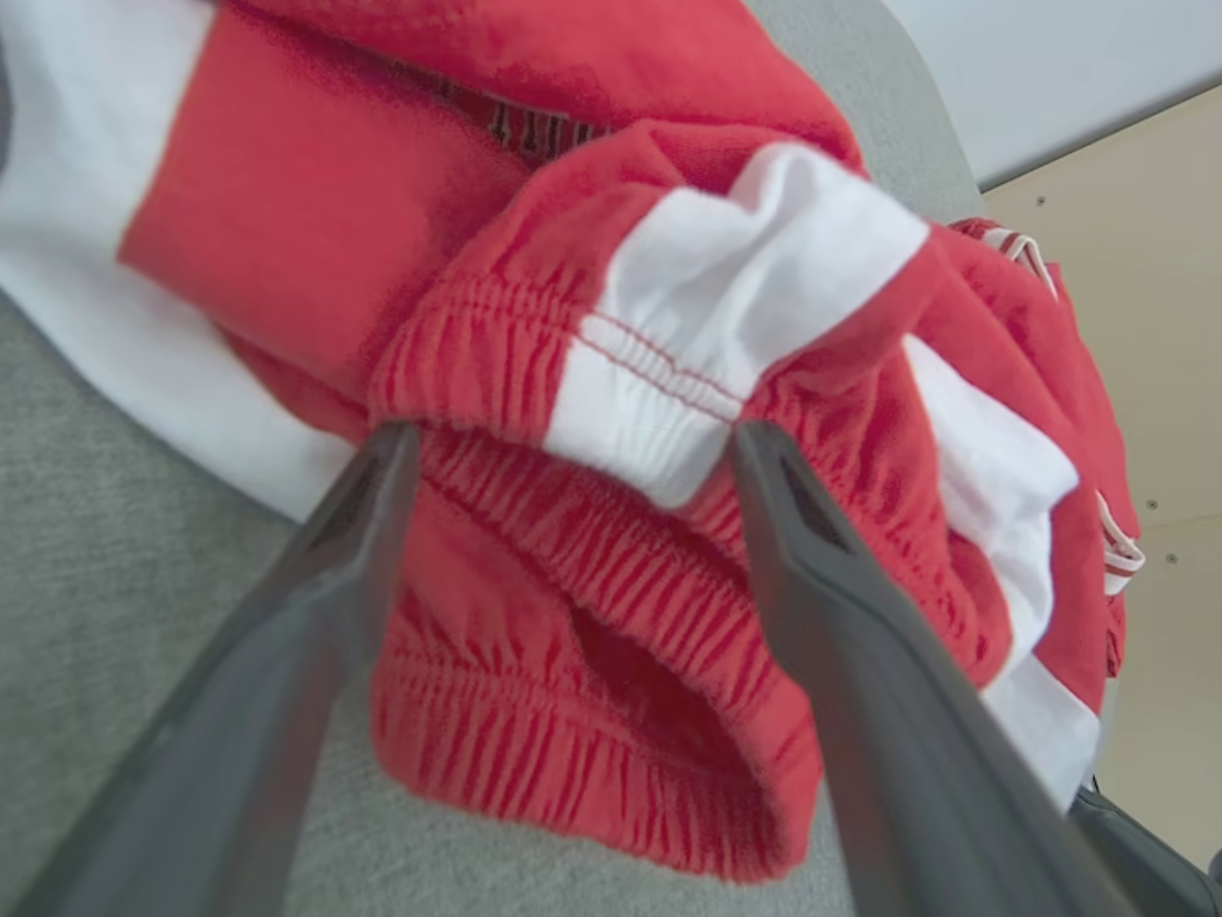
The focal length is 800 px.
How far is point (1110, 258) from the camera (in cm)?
127.8
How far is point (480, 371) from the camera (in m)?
0.101
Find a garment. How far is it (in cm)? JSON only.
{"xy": [310, 252], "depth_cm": 10.2}
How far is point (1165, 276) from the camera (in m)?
1.223
